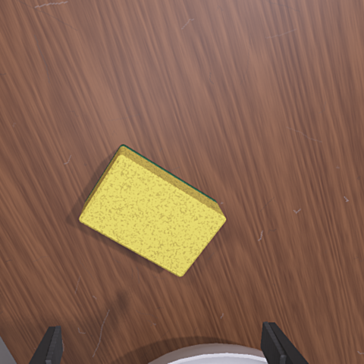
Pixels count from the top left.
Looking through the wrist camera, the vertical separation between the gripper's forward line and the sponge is 1.4 cm up.
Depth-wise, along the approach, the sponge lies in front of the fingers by 10.3 cm.
